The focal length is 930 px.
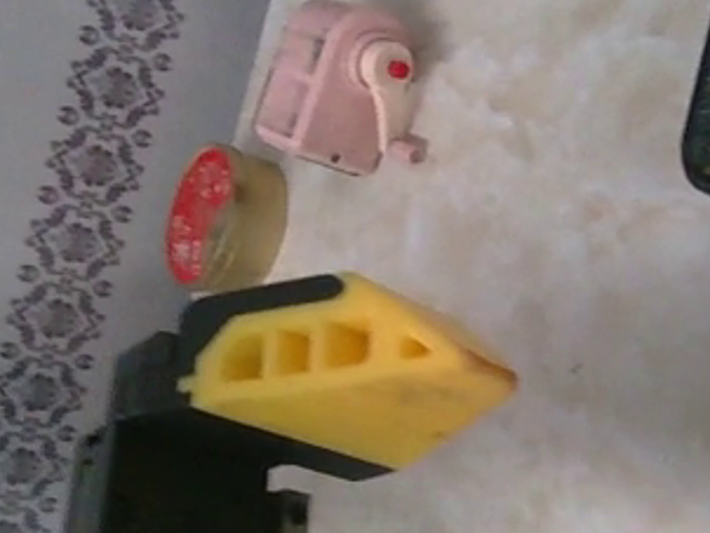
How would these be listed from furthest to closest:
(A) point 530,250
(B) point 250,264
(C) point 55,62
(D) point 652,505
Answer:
1. (C) point 55,62
2. (B) point 250,264
3. (A) point 530,250
4. (D) point 652,505

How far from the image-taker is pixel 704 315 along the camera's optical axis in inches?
13.14

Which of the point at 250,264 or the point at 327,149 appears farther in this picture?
the point at 250,264

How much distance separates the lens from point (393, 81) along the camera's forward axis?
1.620 feet

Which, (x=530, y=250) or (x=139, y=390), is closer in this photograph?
(x=139, y=390)

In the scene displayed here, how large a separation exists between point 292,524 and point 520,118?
0.272m

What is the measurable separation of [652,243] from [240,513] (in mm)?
221

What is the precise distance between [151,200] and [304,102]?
27.6cm

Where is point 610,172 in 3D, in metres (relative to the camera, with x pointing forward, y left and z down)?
(0.388, -0.108, -0.040)

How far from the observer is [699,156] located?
248 millimetres

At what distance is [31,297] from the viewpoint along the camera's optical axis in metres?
0.708

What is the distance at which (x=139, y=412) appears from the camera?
191mm

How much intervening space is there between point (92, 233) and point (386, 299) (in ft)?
1.925

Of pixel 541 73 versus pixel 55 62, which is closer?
pixel 541 73

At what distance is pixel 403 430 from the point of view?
194 millimetres

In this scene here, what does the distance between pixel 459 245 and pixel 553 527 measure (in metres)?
0.150

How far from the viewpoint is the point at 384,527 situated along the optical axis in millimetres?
460

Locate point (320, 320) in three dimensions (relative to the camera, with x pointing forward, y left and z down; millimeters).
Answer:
(179, 6, 11)

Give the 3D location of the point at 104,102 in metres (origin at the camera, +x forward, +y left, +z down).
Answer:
(0.715, 0.183, -0.120)

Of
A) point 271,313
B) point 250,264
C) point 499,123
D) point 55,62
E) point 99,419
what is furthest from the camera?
point 99,419

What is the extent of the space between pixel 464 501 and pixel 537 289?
103 millimetres

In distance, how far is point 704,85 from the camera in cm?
25.2

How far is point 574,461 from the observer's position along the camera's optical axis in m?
0.369
